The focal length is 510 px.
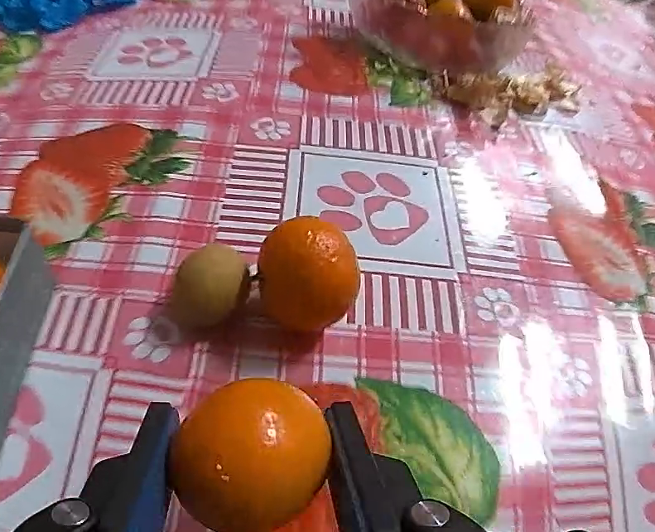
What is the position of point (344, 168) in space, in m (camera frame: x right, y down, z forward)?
(0.009, -0.045, 0.234)

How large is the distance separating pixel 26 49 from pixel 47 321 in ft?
0.762

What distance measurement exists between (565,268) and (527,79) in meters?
0.154

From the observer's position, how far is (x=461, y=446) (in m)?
0.158

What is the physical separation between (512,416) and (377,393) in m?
0.050

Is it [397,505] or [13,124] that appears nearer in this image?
[397,505]

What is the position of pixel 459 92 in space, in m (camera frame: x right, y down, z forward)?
(0.080, -0.101, 0.281)

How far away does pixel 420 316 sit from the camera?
18.8cm

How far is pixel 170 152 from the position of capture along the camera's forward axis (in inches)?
8.96

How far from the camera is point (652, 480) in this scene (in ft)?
0.507

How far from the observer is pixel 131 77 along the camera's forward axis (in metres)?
0.265

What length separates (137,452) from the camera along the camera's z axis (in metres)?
0.088

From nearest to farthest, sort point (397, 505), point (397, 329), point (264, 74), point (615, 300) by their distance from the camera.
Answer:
point (397, 505) < point (397, 329) < point (615, 300) < point (264, 74)

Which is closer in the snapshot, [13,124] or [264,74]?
[13,124]

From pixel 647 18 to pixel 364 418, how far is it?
1.971 ft

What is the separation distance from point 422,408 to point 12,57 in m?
0.327

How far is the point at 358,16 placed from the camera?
299 millimetres

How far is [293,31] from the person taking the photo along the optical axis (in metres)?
0.318

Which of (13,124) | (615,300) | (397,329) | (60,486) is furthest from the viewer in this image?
(13,124)

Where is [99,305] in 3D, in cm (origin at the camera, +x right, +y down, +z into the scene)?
(-8.3, 1.4, 17.3)

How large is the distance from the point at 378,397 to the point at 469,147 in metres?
0.151

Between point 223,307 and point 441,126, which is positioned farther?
point 441,126

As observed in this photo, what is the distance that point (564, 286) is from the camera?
207 millimetres
